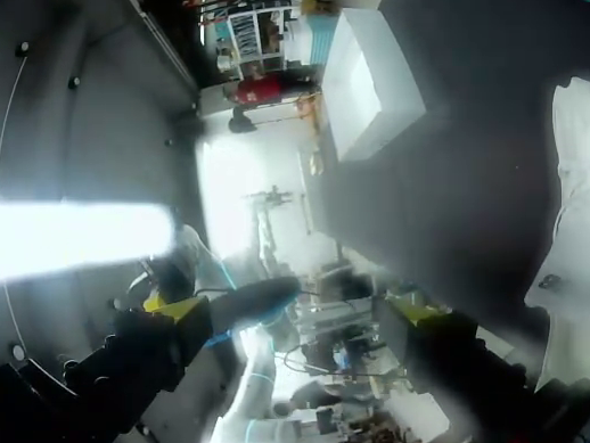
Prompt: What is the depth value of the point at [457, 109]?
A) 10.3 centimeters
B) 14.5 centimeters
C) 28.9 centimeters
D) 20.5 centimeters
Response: C

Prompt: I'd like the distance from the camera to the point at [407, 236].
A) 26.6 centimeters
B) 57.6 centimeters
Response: B

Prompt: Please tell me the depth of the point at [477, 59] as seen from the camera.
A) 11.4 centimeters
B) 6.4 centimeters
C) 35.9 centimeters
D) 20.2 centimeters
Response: D

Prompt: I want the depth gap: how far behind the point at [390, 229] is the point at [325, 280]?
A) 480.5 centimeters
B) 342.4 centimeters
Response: B

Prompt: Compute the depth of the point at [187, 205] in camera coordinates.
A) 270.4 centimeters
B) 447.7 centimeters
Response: B

